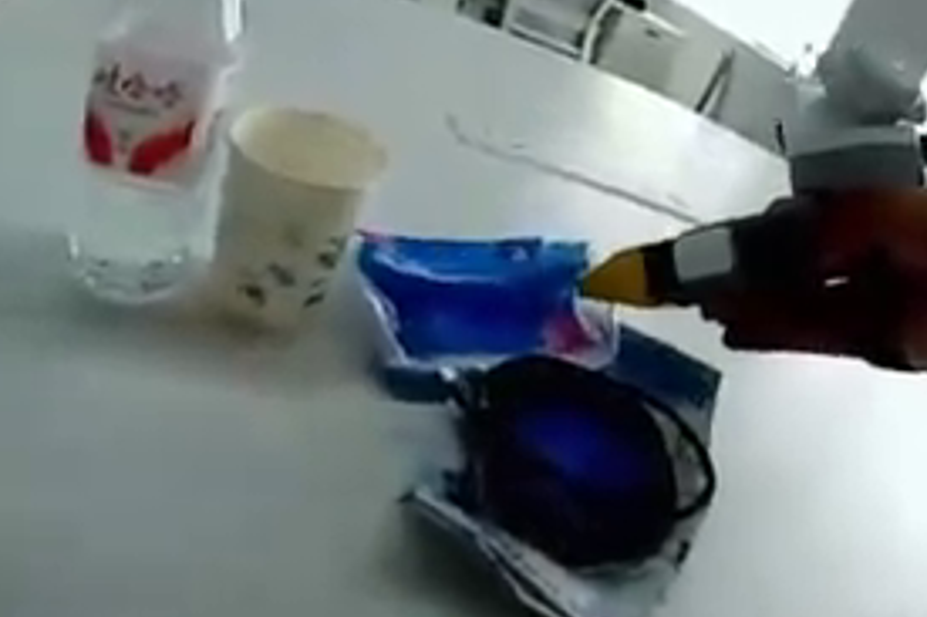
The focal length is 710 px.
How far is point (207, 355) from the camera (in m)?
0.276
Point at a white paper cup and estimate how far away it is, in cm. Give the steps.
Pixel: (284, 230)
Opposite edges: (223, 189), (347, 242)
Size in the image = sqrt((347 - 223)^2 + (242 - 189)^2) = 135 px
Actual size: about 5.3 cm
Distance from the camera = focal length * actual size / size in the image = 710 * 5.3 / 135 = 27.9 cm
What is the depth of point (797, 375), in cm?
49.2
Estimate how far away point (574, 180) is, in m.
0.607
